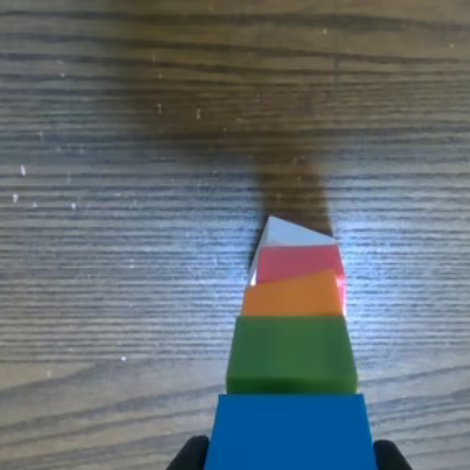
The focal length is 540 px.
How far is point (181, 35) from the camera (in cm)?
17.3
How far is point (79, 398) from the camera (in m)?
0.23
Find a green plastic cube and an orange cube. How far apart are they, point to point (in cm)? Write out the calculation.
Green plastic cube: at (291, 350), depth: about 11.1 cm
Orange cube: at (298, 296), depth: about 13.2 cm
Difference in the image plane: about 1.1 cm
Depth difference = 13.2 - 11.1 = 2.1 cm
Distance = sqrt(difference in the image plane^2 + depth difference^2) = sqrt(1.1^2 + 2.1^2) = 2.4 cm
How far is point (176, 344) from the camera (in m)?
0.22
